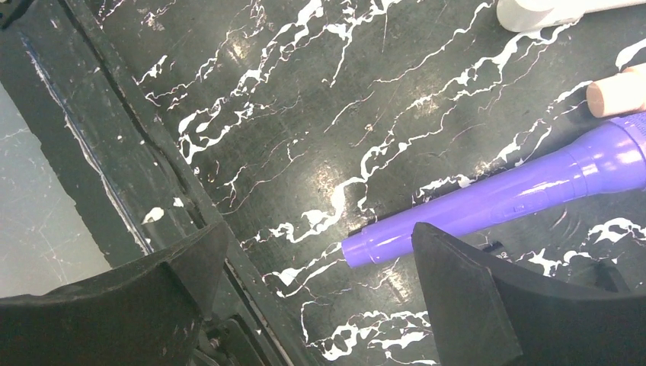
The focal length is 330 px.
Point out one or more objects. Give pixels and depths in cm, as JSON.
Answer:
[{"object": "beige microphone", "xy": [618, 91], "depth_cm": 21.1}, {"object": "purple microphone", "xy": [496, 200], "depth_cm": 22.6}]

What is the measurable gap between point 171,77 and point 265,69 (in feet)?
0.331

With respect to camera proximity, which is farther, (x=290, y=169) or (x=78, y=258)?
(x=78, y=258)

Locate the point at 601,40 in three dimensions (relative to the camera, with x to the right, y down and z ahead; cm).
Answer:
(19.7, -10.3, 23.2)

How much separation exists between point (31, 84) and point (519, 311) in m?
0.500

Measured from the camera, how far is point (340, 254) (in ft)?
0.960

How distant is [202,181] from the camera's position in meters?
0.324

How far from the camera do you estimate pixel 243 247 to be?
1.041ft

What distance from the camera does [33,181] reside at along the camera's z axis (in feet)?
1.249

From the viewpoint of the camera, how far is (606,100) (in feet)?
0.702

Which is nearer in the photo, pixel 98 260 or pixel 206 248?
pixel 206 248

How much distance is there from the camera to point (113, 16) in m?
0.337

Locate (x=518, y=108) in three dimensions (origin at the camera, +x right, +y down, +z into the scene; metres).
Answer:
(0.148, -0.059, 0.248)

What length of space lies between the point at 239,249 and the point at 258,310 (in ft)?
0.203

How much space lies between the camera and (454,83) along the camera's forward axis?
259mm

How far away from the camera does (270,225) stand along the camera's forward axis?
308 mm

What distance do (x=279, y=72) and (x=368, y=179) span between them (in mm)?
124

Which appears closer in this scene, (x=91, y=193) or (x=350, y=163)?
(x=350, y=163)
